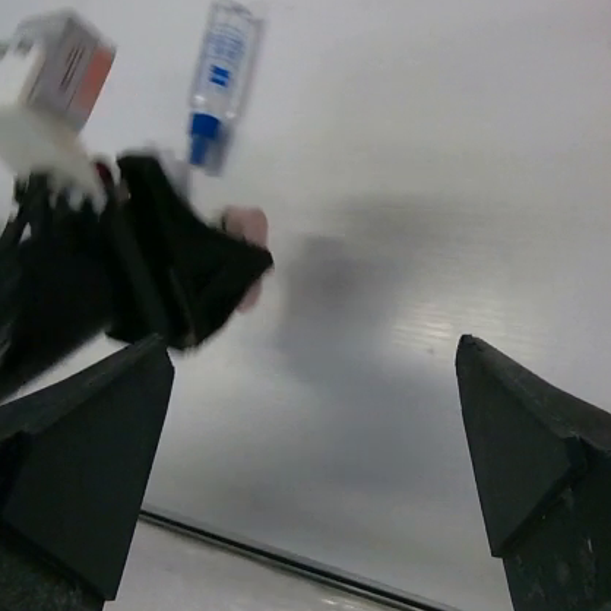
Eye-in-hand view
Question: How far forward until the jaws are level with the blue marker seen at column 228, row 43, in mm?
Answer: 328 mm

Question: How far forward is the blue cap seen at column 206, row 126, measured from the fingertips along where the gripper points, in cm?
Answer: 27.6 cm

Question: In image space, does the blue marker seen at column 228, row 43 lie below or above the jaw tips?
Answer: above

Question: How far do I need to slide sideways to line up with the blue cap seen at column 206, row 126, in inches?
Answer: left by 3.6 in

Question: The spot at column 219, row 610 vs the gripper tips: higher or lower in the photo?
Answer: lower

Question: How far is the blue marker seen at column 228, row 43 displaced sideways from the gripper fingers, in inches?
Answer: left by 3.0 in

